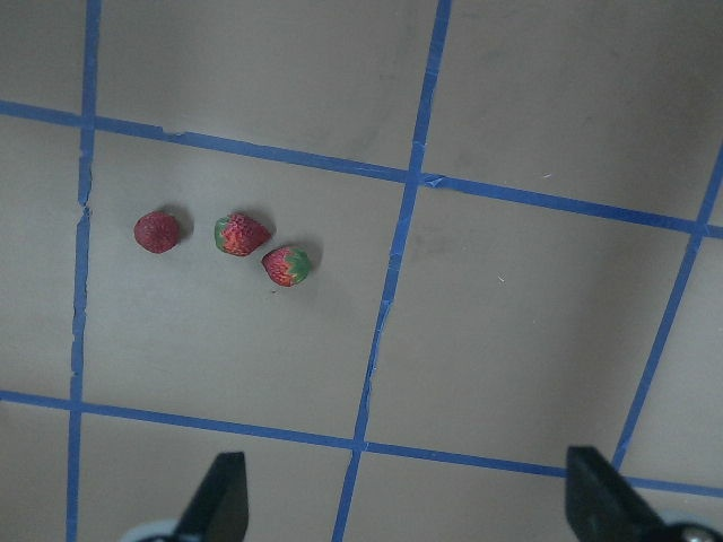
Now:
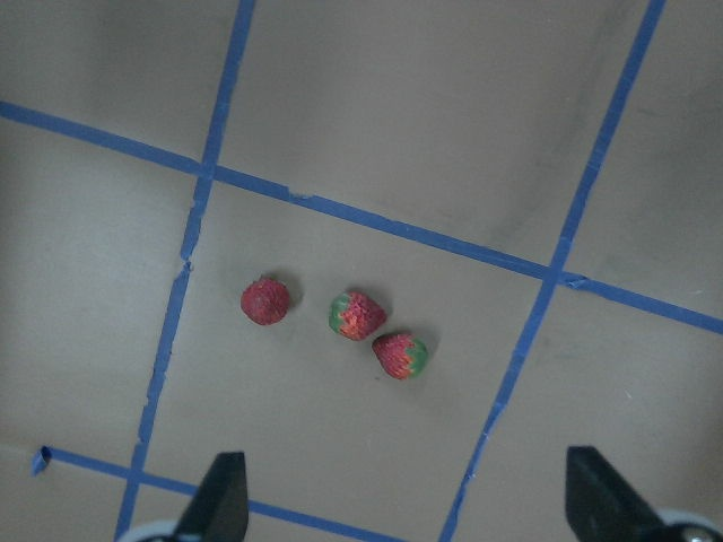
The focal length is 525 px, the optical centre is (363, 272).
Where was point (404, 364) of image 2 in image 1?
[285, 270]
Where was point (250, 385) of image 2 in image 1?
[162, 312]
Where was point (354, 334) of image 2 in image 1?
[236, 250]
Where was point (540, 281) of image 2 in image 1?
[403, 184]
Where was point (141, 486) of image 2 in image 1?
[83, 415]
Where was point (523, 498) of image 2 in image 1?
[424, 385]
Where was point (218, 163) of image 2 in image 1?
[96, 113]
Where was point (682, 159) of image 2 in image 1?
[511, 56]
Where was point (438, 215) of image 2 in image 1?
[300, 135]
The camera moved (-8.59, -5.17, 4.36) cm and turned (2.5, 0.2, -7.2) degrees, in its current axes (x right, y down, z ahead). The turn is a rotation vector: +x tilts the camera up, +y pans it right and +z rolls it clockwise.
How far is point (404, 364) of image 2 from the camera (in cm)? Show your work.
Same point in image 1: (285, 270)
Lens distortion: small
Without the rotation = (285, 270) rotated by (-2.5, -0.2, 7.2) degrees = (283, 283)
Disparity in x = 283 − 404 = -121 px
Pixels from centre = 283 − 363 = -80 px
Depth = (focal length × move right − pixels from centre × move ahead) / disparity = (525 × (-8.59) − (-80) × 4.36) / (-121) = (-4509.75 − (-348.8)) / (-121) = -4160.95 / (-121) = 34.4 cm
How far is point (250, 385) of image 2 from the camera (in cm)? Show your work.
Same point in image 1: (162, 312)
Lens distortion: small
Without the rotation = (162, 312) rotated by (-2.5, -0.2, 7.2) degrees = (154, 309)
Disparity in x = 154 − 250 = -96 px
Pixels from centre = 154 − 363 = -209 px
Depth = (focal length × move right − pixels from centre × move ahead) / disparity = (525 × (-8.59) − (-209) × 4.36) / (-96) = (-4509.75 − (-911.24)) / (-96) = -3598.51 / (-96) = 37.5 cm
